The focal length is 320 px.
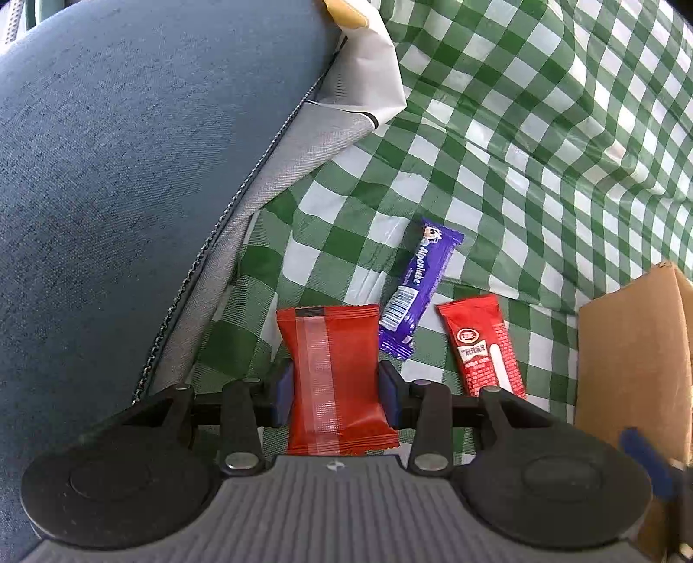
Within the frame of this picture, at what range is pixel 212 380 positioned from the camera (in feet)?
0.50

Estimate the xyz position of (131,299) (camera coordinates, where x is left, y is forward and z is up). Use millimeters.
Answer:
(85, 113, -4)

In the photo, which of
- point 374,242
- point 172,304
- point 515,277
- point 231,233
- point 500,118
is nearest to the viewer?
point 172,304

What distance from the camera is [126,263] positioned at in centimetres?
10.3

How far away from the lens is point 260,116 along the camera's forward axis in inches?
7.18

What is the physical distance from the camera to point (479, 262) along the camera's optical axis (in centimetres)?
26.5

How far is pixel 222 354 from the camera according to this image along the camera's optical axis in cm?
16.0

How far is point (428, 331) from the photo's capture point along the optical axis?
23.0 centimetres

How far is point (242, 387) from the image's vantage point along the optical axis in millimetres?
92

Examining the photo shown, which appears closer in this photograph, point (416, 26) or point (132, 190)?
point (132, 190)

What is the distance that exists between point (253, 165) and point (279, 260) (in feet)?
0.25

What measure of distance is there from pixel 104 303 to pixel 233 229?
0.404ft

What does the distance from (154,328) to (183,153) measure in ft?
0.28

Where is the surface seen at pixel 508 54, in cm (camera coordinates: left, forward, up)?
(-19.7, 25.8, 27.1)

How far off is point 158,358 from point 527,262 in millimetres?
321

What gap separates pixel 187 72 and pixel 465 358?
0.24 meters

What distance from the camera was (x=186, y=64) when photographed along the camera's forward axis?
0.346 feet

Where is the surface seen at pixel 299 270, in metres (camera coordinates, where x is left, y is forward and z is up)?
(0.028, 0.227, 0.013)

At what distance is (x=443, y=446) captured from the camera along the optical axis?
64 mm

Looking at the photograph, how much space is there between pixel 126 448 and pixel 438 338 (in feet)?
0.70

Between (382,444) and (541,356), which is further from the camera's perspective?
(541,356)

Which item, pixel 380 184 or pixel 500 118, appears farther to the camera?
pixel 500 118

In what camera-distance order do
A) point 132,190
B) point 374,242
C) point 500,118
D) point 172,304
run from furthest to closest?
point 500,118
point 374,242
point 172,304
point 132,190
